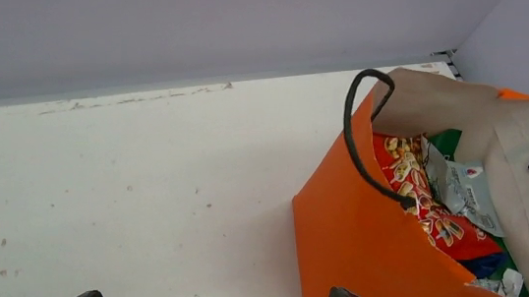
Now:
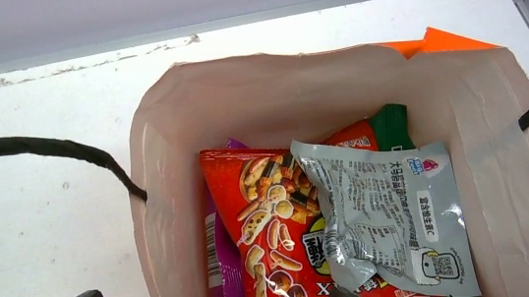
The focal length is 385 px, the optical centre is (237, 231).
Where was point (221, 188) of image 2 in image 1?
moved
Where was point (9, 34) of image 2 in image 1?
[86, 70]
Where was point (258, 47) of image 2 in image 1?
[277, 95]
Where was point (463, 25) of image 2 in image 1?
hidden
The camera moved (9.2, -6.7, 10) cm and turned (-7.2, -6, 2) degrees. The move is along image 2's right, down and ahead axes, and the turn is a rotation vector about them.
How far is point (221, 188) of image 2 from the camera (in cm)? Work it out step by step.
Match in image 1: it moved, so can't triangulate
Depth ≈ 21.6 cm
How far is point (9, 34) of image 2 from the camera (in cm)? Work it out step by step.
Match in image 1: (86, 70)
Lens distortion: small
Without the rotation = (86, 70) rotated by (7.2, 6, -2) degrees = (117, 22)
Shift in x = 117 − 9 = 108 px
Pixels from centre = 117 − 237 = -120 px
Depth = (focal length × move right − pixels from centre × move ahead) ÷ shift = (385 × 9.2 − (-120) × 10) ÷ 108 = (3542 − (-1200)) ÷ 108 = 4742 ÷ 108 = 43.9 cm
